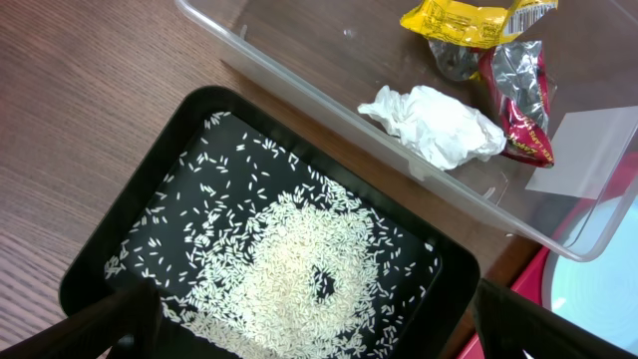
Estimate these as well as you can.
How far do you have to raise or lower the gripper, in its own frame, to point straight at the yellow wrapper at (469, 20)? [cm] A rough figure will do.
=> up 7
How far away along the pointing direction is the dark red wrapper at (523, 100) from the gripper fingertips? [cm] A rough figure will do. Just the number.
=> 18
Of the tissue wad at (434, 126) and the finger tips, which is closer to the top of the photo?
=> The tissue wad at (434, 126).
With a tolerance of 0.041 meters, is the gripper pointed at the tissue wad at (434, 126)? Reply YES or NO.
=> NO.
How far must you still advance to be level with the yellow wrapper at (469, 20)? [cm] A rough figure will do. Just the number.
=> 21
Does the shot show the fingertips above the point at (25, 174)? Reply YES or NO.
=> NO.
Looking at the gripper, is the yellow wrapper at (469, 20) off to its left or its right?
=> right
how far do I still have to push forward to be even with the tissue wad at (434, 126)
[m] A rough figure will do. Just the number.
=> 0.18
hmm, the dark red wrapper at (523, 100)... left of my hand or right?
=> right
